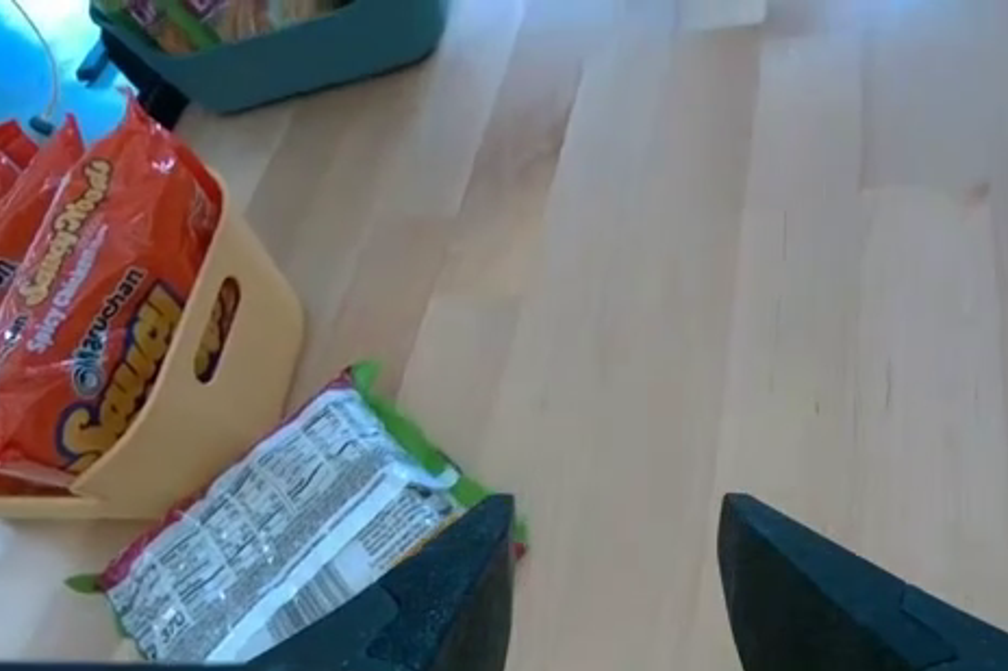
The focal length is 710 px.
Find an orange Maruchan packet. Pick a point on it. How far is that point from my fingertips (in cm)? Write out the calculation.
Where the fingertips would meet: at (614, 521), depth ≈ 11.0 cm
Orange Maruchan packet: at (61, 372), depth ≈ 22.0 cm
Ahead = object depth - fingertip depth = 22.0 - 11.0 = 11.0 cm
Right of the fingertips ≈ -16.4 cm
Down from the fingertips ≈ -2.7 cm
Straight-line distance = √(ahead² + right² + down²) = √(11.0² + (-16.4)² + (-2.7)²) = 19.9 cm
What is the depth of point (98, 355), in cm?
23.2
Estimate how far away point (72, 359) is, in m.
0.224
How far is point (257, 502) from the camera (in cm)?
26.1
